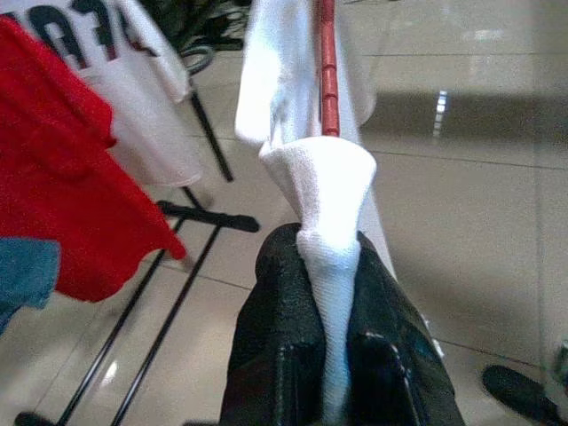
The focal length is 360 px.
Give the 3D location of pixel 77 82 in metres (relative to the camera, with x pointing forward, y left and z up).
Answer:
(0.543, 0.320, 0.204)

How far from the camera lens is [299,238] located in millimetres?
68

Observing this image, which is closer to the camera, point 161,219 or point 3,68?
point 3,68

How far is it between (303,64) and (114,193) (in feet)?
2.128

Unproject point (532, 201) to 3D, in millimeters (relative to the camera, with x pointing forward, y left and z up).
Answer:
(923, -639, 37)

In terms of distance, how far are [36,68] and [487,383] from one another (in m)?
0.963

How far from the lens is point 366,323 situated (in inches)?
2.32

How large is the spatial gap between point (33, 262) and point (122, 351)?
1.767ft

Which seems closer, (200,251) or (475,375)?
(475,375)

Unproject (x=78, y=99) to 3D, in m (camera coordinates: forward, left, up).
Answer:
(0.546, 0.320, 0.179)

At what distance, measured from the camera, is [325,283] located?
2.48 inches

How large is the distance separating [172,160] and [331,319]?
0.856m

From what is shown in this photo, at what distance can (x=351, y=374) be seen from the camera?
6.0 cm

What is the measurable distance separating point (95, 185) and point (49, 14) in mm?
287

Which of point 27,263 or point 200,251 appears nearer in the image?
point 27,263

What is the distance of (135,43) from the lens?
65.2 centimetres

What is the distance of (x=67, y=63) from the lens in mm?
633

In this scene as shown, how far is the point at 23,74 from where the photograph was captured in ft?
1.643

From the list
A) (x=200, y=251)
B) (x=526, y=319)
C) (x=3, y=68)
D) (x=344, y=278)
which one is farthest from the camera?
(x=200, y=251)

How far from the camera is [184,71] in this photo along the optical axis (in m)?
0.728

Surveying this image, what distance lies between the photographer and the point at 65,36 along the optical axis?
60.6 cm

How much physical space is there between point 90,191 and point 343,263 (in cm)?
71.5

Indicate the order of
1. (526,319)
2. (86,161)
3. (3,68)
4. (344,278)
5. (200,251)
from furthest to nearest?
(200,251), (526,319), (86,161), (3,68), (344,278)
